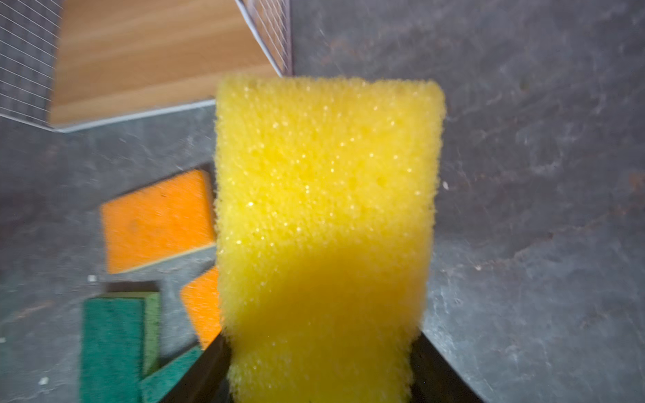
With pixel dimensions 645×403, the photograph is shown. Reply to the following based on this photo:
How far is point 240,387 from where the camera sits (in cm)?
6.7

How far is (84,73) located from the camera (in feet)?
0.851

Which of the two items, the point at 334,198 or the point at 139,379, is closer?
the point at 334,198

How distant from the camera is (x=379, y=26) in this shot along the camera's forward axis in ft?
0.713

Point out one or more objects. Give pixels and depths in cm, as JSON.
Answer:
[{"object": "yellow sponge", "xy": [326, 209], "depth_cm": 6.1}]

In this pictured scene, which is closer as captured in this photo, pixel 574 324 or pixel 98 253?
pixel 574 324

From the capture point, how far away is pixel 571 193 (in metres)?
0.181

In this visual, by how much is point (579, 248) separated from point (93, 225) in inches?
17.99

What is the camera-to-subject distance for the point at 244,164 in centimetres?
6.0

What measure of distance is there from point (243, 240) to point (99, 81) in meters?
0.333

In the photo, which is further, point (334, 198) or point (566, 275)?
point (566, 275)

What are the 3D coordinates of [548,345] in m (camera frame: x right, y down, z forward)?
(0.164, 0.098, 0.175)

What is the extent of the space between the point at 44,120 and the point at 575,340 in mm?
560

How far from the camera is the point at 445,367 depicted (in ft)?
0.221

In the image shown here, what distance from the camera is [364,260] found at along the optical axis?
0.063 meters

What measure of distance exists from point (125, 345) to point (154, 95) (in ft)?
0.761

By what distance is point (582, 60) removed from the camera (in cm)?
18.7

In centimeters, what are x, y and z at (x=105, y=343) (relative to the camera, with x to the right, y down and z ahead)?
(-20.5, 12.5, 21.6)
